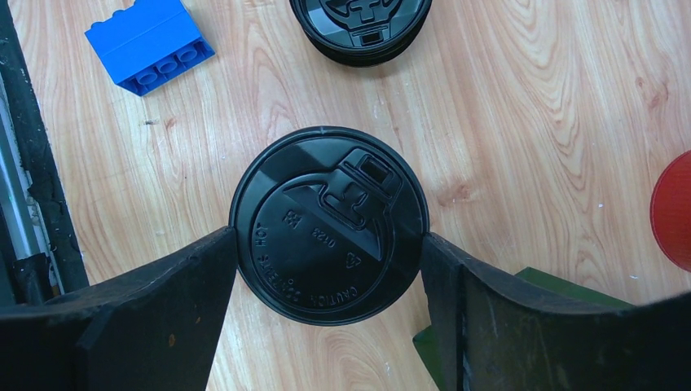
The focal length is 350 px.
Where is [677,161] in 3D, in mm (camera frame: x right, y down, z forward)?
(266, -25, 275)

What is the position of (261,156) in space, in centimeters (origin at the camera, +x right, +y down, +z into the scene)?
(-3.4, -1.6, 14.8)

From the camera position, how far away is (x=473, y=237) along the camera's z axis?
0.271 meters

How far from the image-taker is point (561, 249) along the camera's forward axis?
275 millimetres

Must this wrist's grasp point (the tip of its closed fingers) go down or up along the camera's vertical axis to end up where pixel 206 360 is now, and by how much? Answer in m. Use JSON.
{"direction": "down", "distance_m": 0.037}

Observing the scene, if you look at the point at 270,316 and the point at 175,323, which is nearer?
the point at 175,323

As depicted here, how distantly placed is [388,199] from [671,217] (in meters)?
0.267

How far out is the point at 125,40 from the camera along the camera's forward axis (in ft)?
0.733

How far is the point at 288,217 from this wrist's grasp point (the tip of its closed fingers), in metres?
0.018

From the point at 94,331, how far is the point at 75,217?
9.58 inches

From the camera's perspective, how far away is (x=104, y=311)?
0.219ft

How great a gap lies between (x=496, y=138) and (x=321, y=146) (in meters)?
0.181

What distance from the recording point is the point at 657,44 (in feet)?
0.905

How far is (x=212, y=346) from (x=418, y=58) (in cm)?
23.7

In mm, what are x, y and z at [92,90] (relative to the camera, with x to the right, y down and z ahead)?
(-183, -76, 254)

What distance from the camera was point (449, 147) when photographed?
269 millimetres

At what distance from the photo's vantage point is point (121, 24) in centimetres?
22.3

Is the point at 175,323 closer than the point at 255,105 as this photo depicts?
Yes

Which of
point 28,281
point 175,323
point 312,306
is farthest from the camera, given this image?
point 28,281

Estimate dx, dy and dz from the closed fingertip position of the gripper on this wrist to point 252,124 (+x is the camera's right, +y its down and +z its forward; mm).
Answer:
(-61, -70, 111)

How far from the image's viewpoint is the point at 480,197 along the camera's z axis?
0.271 metres

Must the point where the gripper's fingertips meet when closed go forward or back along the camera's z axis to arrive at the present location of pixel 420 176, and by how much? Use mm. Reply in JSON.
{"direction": "forward", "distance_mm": 118}

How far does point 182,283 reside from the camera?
97 millimetres

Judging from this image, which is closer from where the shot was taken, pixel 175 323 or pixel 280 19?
pixel 175 323

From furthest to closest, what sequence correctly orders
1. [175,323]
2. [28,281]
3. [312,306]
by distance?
1. [28,281]
2. [312,306]
3. [175,323]

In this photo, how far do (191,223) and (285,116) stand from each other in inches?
4.20

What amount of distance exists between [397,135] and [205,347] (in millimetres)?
199
